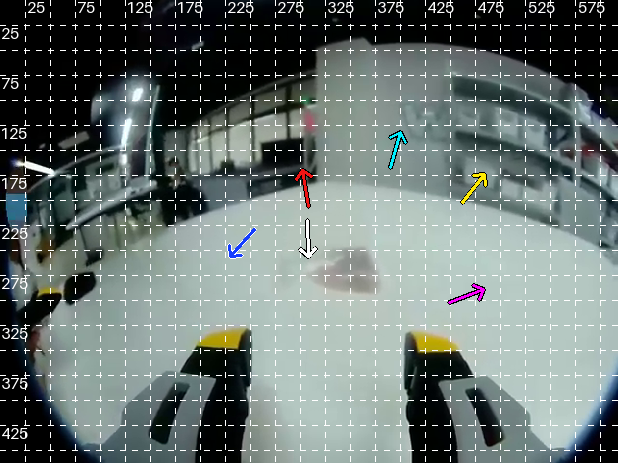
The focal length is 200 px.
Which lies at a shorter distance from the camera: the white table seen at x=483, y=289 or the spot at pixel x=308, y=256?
white table seen at x=483, y=289
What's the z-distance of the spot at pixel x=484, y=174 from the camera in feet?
5.0
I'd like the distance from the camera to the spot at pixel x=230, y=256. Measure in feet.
1.0
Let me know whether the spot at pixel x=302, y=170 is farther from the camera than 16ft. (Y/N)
N.
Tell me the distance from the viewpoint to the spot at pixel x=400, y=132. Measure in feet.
7.0
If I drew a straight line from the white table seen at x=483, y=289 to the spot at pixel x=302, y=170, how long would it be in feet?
8.6
